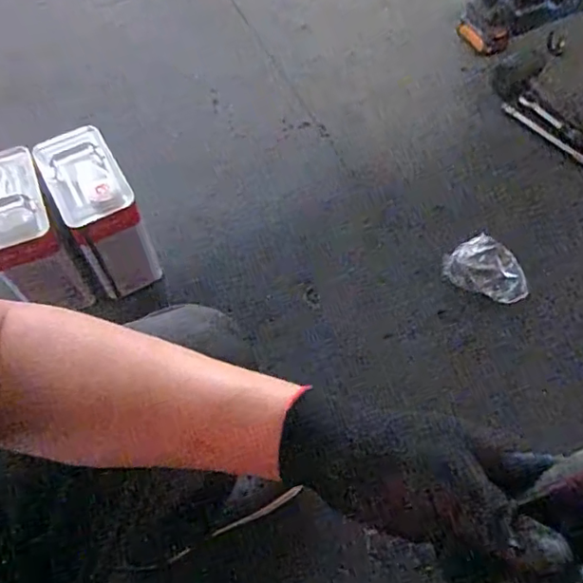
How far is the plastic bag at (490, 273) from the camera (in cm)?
104.3
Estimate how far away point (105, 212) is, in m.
0.873
